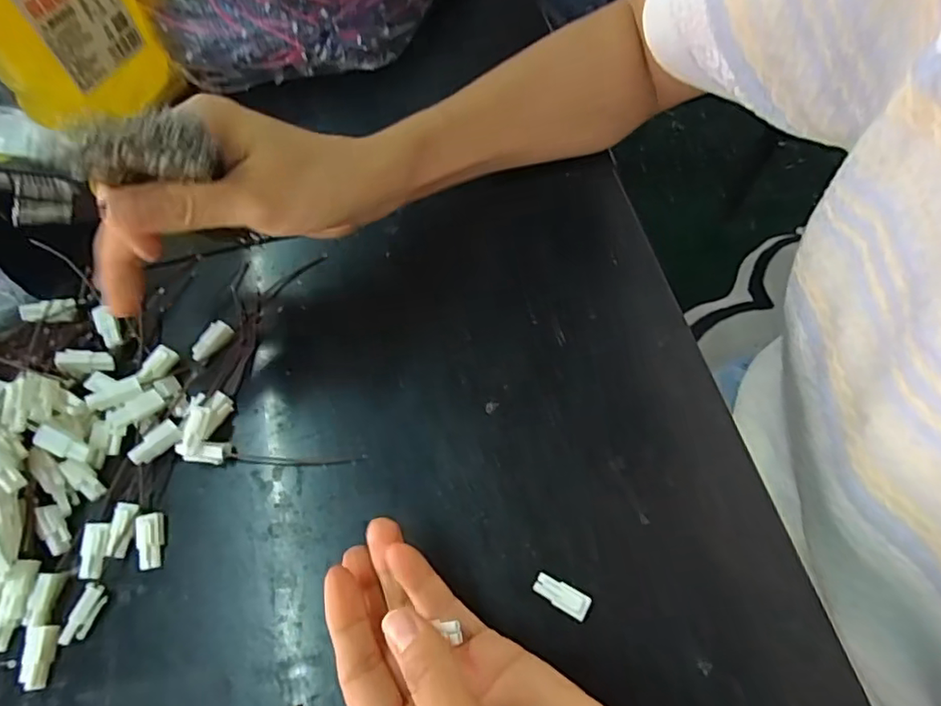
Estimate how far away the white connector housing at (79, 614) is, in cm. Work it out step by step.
Opposite edges: (99, 583), (64, 646)
Physical size ≈ 3.3 cm
Size in the image = √((99 − 64)² + (646 − 583)²) = 72 px
Focal length ≈ 560 px
Distance from the camera = focal length × physical size ÷ size in the image = 560 × 3.3 ÷ 72 = 25.7 cm
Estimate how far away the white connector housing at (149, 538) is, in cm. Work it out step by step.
Opposite edges: (149, 512), (149, 570)
Physical size ≈ 2.8 cm
Size in the image = 570 − 512 = 58 px
Distance from the camera = focal length × physical size ÷ size in the image = 560 × 2.8 ÷ 58 = 27.0 cm
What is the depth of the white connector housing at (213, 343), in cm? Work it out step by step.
Opposite edges: (227, 323), (195, 361)
Physical size ≈ 2.8 cm
Size in the image = √((227 − 195)² + (361 − 323)²) = 50 px
Distance from the camera = focal length × physical size ÷ size in the image = 560 × 2.8 ÷ 50 = 31.4 cm
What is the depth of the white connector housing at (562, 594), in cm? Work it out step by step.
Opposite edges: (536, 579), (588, 612)
Physical size ≈ 2.8 cm
Size in the image = √((588 − 536)² + (612 − 579)²) = 62 px
Distance from the camera = focal length × physical size ÷ size in the image = 560 × 2.8 ÷ 62 = 25.3 cm
